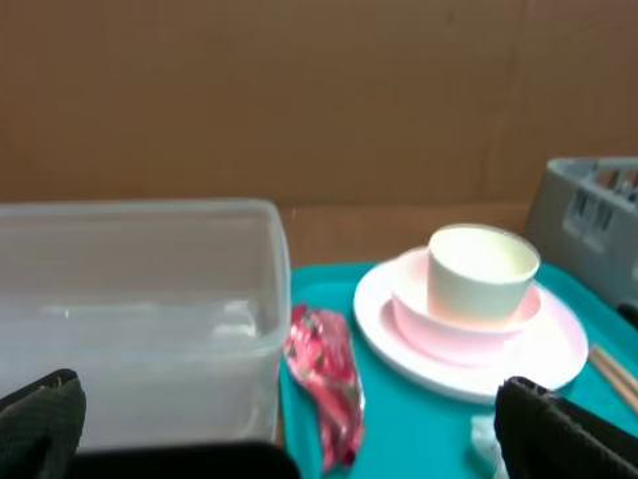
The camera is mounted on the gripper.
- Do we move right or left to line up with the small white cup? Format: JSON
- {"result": "right"}
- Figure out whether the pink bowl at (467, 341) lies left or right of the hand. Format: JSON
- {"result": "right"}
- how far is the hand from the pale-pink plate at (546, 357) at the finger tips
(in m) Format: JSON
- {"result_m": 0.304}
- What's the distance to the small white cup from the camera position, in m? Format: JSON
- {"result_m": 0.315}
